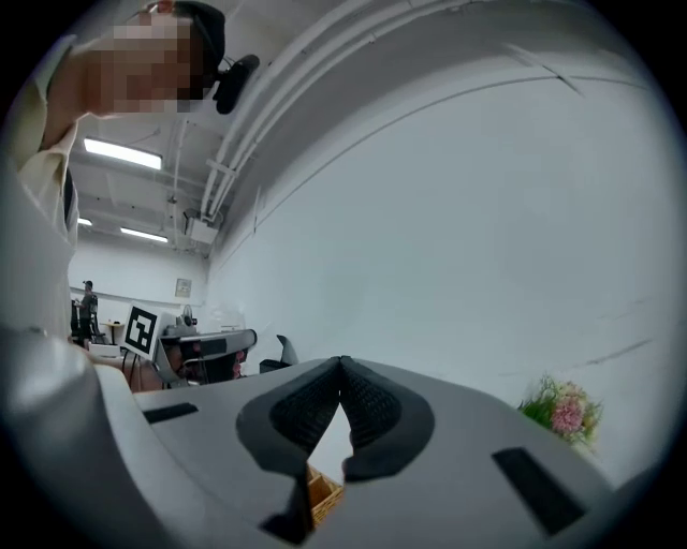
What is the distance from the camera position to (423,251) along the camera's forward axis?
0.477m

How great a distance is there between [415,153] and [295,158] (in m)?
1.170

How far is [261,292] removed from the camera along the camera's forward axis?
116.2cm

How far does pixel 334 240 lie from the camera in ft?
2.422

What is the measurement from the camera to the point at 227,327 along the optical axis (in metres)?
1.221

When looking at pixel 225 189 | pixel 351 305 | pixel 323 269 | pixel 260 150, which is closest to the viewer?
pixel 351 305

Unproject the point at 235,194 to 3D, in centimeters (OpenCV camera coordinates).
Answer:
(-203.4, -156.3, 255.4)

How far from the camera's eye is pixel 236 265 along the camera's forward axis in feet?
5.747

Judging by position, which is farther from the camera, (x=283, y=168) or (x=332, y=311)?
(x=283, y=168)

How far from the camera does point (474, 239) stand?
379 millimetres

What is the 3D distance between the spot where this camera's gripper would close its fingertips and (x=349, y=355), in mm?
541

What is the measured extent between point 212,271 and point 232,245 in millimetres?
1876

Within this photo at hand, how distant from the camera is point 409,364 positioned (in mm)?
441

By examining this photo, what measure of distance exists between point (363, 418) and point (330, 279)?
646 millimetres

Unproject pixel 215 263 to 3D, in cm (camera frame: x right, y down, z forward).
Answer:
(-283.9, -29.9, 305.8)

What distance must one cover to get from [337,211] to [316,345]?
0.645m

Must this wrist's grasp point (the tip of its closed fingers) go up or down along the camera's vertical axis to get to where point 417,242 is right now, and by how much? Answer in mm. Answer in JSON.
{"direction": "up", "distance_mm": 163}

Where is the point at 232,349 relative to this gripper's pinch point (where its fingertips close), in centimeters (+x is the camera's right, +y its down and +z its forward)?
(-14.3, 4.5, 7.8)

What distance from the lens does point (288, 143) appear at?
4.849 feet

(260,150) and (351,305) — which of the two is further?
(260,150)

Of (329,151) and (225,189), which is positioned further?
(225,189)

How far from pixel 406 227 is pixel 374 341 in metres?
0.409

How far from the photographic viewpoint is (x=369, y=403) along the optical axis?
7.3cm

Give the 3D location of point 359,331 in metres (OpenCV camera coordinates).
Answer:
(0.061, 0.205, 0.578)

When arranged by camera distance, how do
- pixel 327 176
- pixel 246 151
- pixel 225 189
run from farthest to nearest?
pixel 225 189, pixel 246 151, pixel 327 176

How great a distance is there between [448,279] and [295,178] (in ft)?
4.123

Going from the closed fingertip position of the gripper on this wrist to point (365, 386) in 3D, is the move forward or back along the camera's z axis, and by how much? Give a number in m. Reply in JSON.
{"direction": "back", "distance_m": 0.029}
